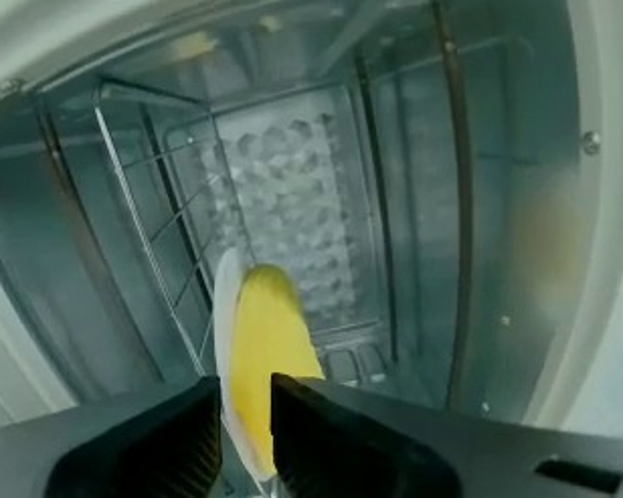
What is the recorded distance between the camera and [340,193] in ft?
1.093

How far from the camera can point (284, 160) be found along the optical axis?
30.7 cm

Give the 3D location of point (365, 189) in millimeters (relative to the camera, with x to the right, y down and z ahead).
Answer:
(59, -64, 334)

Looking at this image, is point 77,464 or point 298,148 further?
point 298,148

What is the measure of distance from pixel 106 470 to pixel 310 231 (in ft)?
1.021

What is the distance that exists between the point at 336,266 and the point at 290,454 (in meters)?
0.287

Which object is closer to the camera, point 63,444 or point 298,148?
point 63,444

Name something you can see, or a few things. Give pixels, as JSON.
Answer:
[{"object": "long yellow food", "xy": [265, 330]}, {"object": "wire rack", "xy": [162, 215]}, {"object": "white plate", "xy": [219, 314]}]

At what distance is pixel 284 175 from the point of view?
0.314 m

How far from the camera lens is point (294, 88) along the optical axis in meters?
0.275

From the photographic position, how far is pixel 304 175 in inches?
12.51

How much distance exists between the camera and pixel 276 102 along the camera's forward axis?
0.919 feet

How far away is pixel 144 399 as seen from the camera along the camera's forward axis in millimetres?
78

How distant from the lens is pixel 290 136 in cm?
29.8

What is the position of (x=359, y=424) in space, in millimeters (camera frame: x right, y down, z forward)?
(13, 43, 72)

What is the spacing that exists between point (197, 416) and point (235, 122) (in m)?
0.271

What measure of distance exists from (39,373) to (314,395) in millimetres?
123
